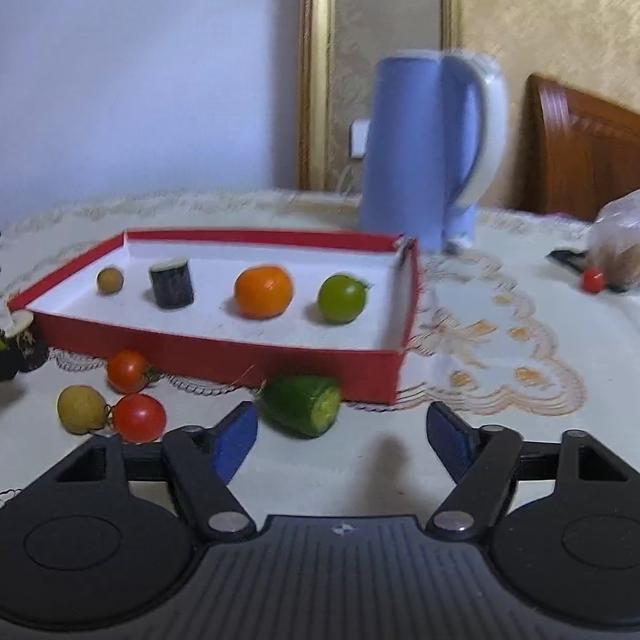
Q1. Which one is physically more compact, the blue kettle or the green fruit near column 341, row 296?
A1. the green fruit

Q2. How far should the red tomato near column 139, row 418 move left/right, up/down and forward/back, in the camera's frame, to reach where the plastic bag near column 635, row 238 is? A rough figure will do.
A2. 40 cm to the right; 13 cm up; 14 cm forward

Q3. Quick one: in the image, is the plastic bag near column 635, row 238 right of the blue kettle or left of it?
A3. right

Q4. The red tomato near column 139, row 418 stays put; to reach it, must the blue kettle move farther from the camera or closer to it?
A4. closer

